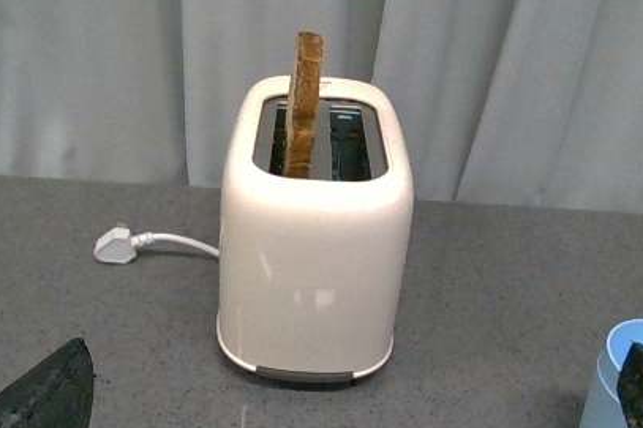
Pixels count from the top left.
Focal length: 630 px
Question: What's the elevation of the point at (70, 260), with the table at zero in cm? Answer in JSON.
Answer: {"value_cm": 0.0}

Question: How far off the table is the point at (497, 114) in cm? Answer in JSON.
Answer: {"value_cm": 11.9}

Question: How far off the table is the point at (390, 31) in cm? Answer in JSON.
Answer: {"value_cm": 19.7}

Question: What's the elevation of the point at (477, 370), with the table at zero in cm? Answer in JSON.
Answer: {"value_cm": 0.0}

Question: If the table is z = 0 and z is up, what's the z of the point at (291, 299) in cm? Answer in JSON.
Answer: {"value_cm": 8.8}

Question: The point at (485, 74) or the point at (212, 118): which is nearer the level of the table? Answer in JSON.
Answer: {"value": "point at (212, 118)"}

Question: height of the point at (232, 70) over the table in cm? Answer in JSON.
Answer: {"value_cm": 14.3}

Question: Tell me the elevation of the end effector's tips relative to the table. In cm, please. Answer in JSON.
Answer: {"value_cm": 27.2}

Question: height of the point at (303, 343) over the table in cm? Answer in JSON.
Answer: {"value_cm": 5.1}

